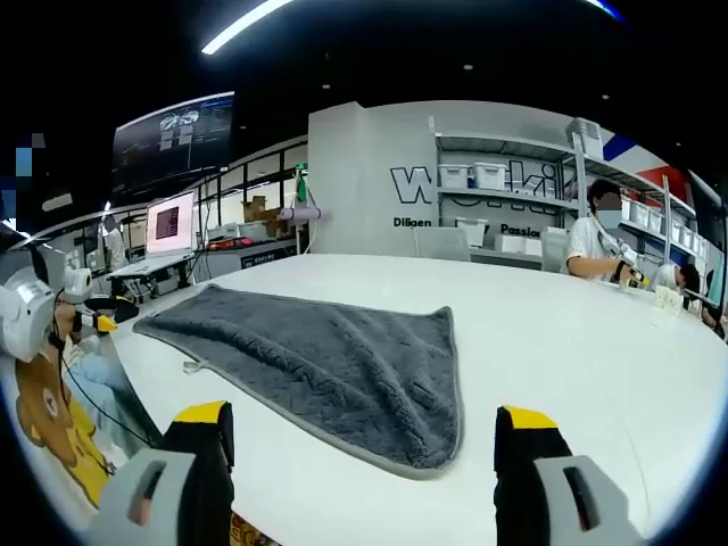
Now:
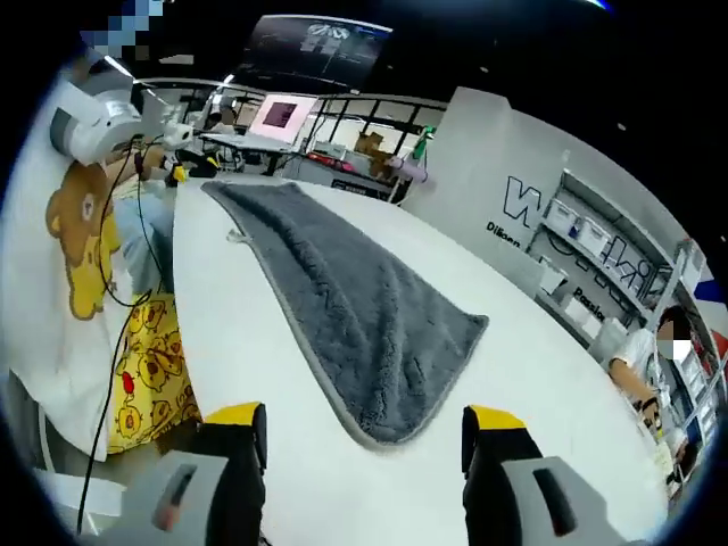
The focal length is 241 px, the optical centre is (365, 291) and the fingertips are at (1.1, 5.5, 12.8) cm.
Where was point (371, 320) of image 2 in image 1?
[356, 374]
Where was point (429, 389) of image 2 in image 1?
[444, 400]
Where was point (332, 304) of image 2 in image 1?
[317, 382]
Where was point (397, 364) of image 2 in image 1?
[405, 398]
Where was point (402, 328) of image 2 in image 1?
[386, 365]
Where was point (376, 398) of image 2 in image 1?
[410, 437]
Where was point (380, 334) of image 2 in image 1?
[373, 382]
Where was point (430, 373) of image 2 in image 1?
[435, 386]
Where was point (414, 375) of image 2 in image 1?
[424, 397]
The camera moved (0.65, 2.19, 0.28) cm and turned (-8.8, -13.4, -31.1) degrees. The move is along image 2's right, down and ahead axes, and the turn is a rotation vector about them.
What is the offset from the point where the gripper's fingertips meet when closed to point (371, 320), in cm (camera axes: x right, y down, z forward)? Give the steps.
Same point in image 1: (356, 374)
Lens distortion: too large to triangulate
Estimated depth ≈ 28.2 cm
Right of the camera = (x - centre x) × depth / focal length = (371 - 365) × 28.2 / 241 = 0.7 cm
Down from the camera = (y - centre y) × depth / focal length = (320 - 291) × 28.2 / 241 = 3.4 cm
From the fingertips = (right, down, depth) - fingertips = (0.7, 3.4, 28.2) - (1.1, 5.5, 12.8) = (-0.4, -2.1, 15.4) cm
Would the fingertips close on that exact spot? no
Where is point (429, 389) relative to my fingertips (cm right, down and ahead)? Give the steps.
Same point in image 1: (444, 400)
Lens distortion: too large to triangulate
Estimated depth ≈ 22.2 cm
Right of the camera ≈ 6.4 cm
Down from the camera ≈ 9.9 cm
From the fingertips = (right, down, depth) - fingertips = (6.4, 9.9, 22.2) - (1.1, 5.5, 12.8) = (5.3, 4.4, 9.4) cm
Would the fingertips close on that exact spot? no
